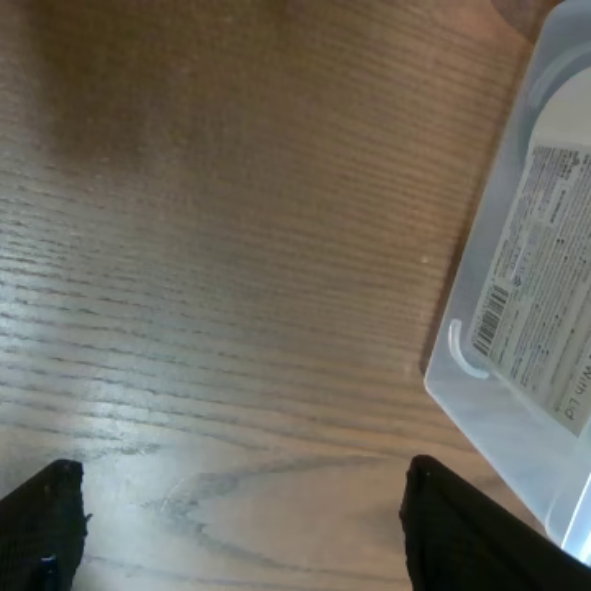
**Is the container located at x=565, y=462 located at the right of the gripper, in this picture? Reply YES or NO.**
YES

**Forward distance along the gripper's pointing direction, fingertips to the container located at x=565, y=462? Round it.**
approx. 4 cm

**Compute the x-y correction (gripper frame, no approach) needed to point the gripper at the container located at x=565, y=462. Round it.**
right by 9 cm, down by 3 cm

